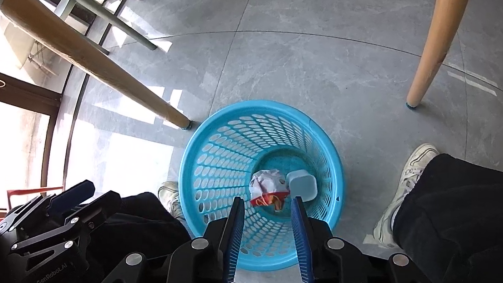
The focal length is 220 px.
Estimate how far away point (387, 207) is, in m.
0.459
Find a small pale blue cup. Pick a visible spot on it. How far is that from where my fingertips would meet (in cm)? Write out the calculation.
Where the fingertips would meet: pixel (268, 210), depth ≈ 12.9 cm
Small pale blue cup: pixel (302, 187), depth ≈ 49.8 cm
Forward = object depth − fingertip depth = 49.8 − 12.9 = 36.9 cm
Right of the fingertips ≈ 8.1 cm
Down from the fingertips ≈ 5.1 cm
Distance = √(forward² + right² + down²) = √(36.9² + 8.1² + 5.1²) = 38.1 cm
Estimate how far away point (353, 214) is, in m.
0.509
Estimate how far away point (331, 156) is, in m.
0.299
